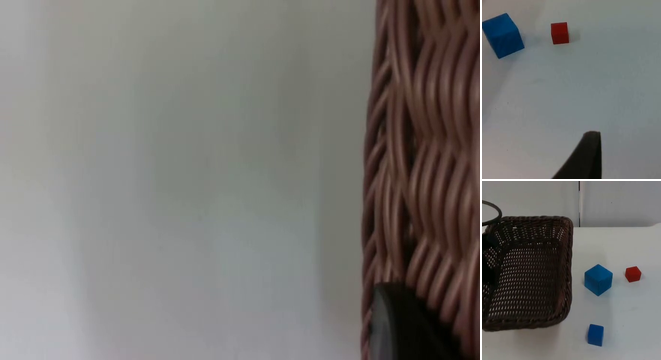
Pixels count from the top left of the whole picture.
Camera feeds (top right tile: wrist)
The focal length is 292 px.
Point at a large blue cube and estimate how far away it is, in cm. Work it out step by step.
Position in the image: (502, 35)
Edge pixels: (495, 17), (511, 53)
Apparent size = sqrt((511 - 495)^2 + (53 - 17)^2) = 39 px
Real size: about 6.7 cm
Distance from the camera = focal length * real size / apparent size = 292 * 6.7 / 39 = 50.2 cm
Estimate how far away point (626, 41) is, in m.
0.558
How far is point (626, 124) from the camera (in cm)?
44.3
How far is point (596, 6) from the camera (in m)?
0.623
